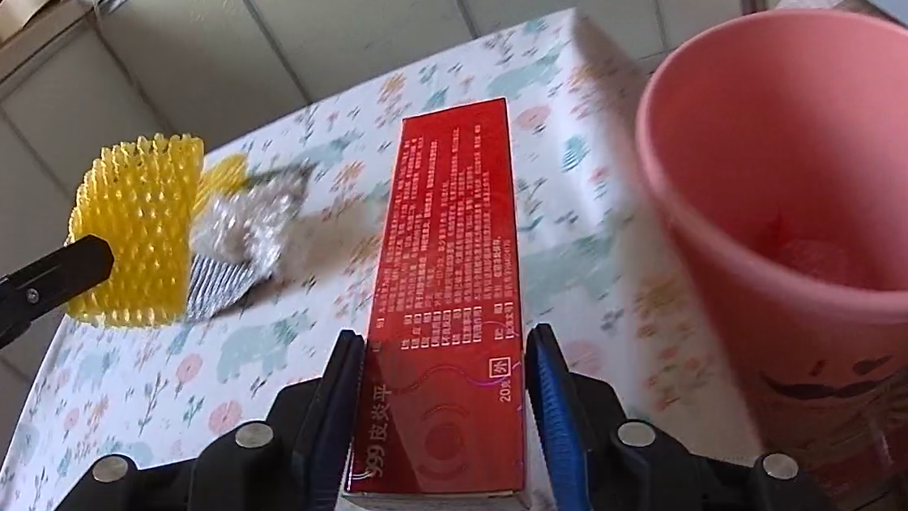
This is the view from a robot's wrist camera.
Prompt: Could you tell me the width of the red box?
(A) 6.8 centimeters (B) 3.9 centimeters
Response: (B) 3.9 centimeters

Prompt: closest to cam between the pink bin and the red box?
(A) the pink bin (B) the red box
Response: (B) the red box

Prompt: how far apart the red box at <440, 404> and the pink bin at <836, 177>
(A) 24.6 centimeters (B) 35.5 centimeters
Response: (B) 35.5 centimeters

